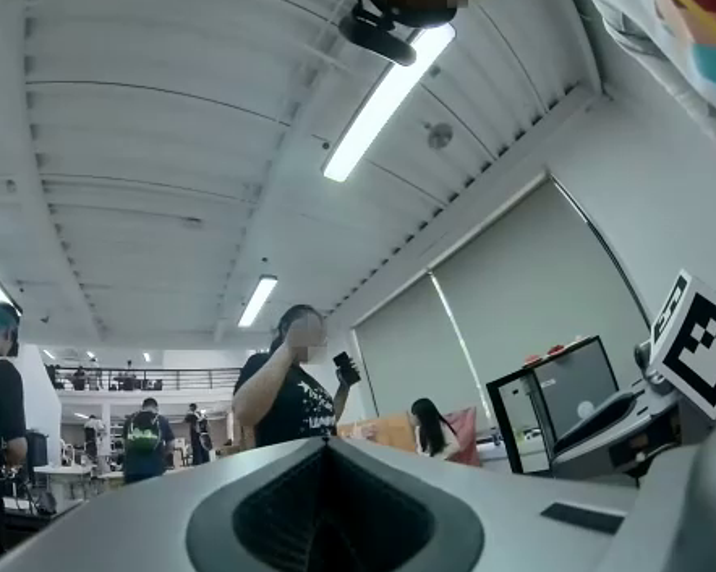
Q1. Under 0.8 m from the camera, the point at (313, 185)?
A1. no

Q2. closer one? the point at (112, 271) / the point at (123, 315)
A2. the point at (112, 271)

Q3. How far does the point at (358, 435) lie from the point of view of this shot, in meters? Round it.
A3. 2.4 m

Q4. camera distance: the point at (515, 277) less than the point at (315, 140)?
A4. no

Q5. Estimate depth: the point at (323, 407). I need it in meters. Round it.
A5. 0.8 m

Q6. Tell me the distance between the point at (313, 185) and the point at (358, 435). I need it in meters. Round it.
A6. 2.5 m

